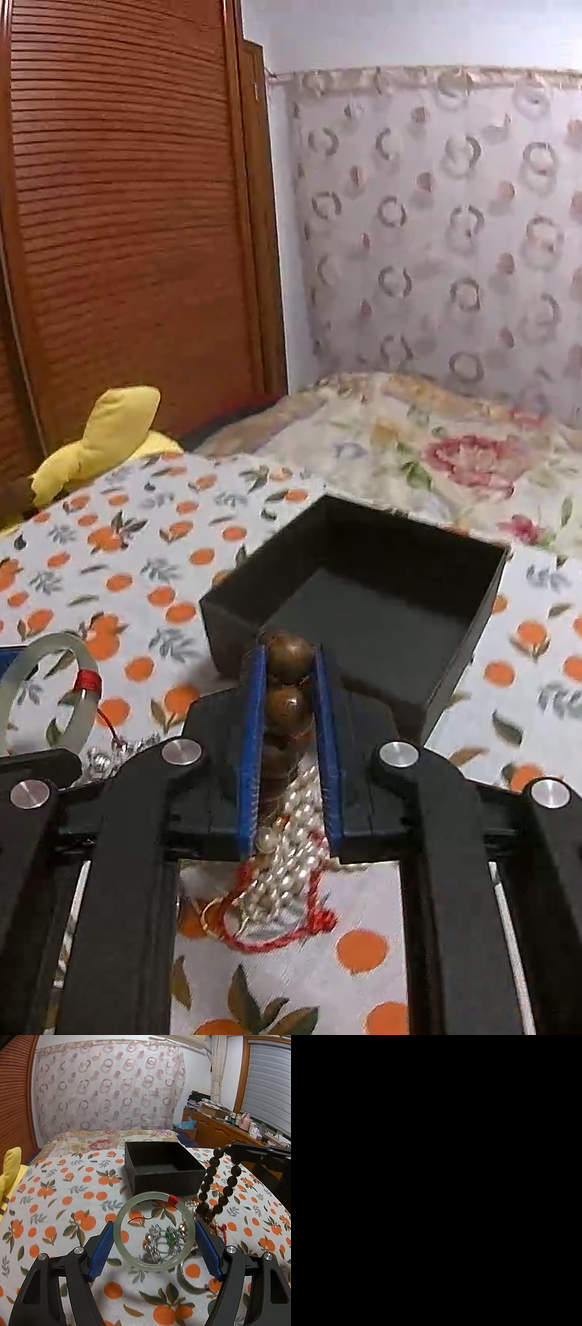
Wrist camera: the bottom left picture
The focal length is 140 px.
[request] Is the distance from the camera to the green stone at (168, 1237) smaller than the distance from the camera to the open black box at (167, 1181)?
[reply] yes
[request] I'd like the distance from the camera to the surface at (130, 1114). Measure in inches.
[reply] 76.8 in
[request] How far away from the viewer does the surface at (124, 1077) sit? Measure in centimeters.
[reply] 157.2 cm
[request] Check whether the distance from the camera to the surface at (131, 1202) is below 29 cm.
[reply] yes
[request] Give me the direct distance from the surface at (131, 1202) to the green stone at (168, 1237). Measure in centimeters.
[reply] 9.1 cm
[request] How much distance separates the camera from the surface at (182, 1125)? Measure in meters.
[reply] 1.836 m
